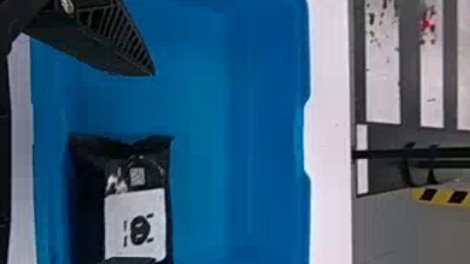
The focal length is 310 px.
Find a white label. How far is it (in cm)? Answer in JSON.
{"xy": [135, 209], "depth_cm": 25.5}
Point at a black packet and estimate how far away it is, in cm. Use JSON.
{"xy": [121, 169], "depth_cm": 24.3}
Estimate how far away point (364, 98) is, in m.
1.823
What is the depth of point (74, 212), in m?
0.243
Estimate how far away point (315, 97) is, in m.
0.448
